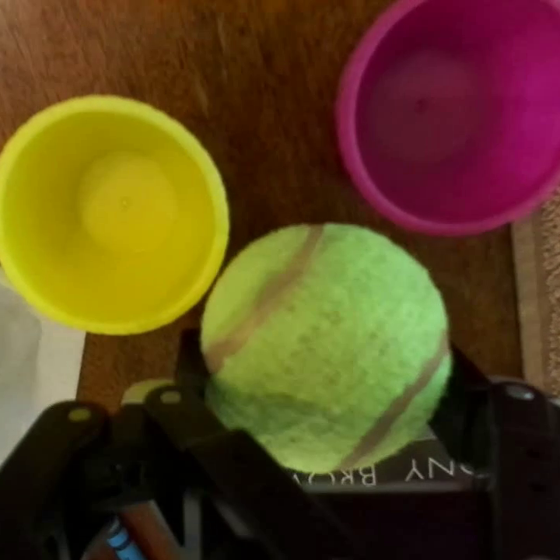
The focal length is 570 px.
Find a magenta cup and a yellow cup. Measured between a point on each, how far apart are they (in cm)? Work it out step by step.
Magenta cup: pixel (467, 117), depth ≈ 16.2 cm
Yellow cup: pixel (110, 213), depth ≈ 17.1 cm
Gap across the image ≈ 10.6 cm
Depth gap = 17.1 − 16.2 = 0.9 cm
Total distance = √(gap across the image² + depth gap²) = √(10.6² + 0.9²) = 10.6 cm
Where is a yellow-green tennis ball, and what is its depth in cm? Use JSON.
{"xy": [328, 342], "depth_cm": 12.2}
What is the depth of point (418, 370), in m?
0.128
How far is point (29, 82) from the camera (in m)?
0.162
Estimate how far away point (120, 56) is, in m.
0.160
